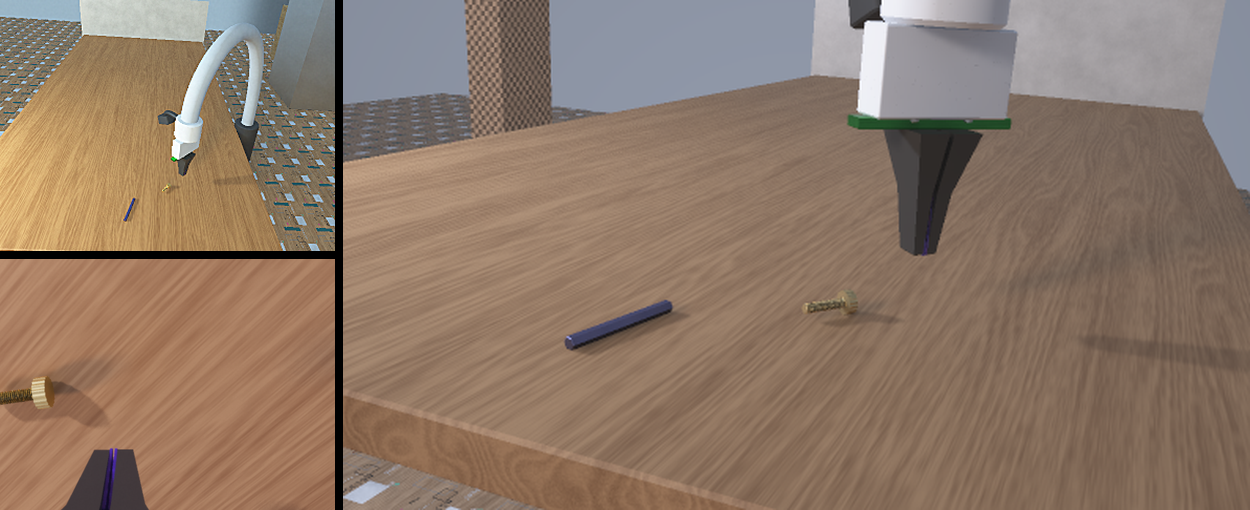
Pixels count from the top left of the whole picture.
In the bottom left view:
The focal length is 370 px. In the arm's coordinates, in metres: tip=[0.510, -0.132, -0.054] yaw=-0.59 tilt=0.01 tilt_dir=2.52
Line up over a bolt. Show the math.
Bolt: pixel (36, 393)
Where the gripper would land: (120, 418)
Offset right in the picture ≈ -0.035 m
Offset up in the picture ≈ 0.020 m
Picture right, in the arm's axes = (cos(yaw), sin(yaw)) = (cos(-0.59), sin(-0.59)) = (0.831, -0.556)
Picture up, in the arm's axes = (-sin(yaw), cos(yaw)) = (0.556, 0.831)
Move = offset right * picture right + offset up * picture up = -0.035 * (0.831, -0.556) + 0.020 * (0.556, 0.831) = (-0.018, 0.036) m
New position = tip + move = (0.510, -0.132) + (-0.018, 0.036) = (0.492, -0.096) m
Distance to move = sqrt((-0.018)^2 + 0.036^2) = 0.040 m
Lined up before the move (within 0.02 m)? 0.040 >= 0.02, so no
